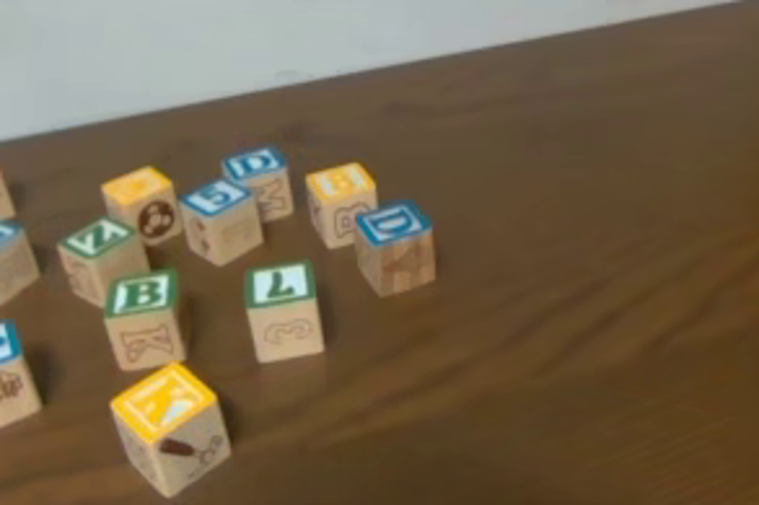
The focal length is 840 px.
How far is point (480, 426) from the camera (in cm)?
32.5
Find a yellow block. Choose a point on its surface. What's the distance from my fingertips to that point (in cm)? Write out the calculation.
Where the fingertips would meet: pixel (388, 488), depth: about 9.5 cm
Yellow block: pixel (172, 394), depth: about 31.0 cm
Ahead = object depth - fingertip depth = 31.0 - 9.5 = 21.5 cm
Right of the fingertips: about -8.0 cm
Down from the fingertips: about 4.4 cm
Straight-line distance = sqrt(ahead^2 + right^2 + down^2) = sqrt(21.5^2 + (-8.0)^2 + 4.4^2) = 23.4 cm
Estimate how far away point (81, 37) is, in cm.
57.3
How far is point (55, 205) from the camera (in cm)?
50.2
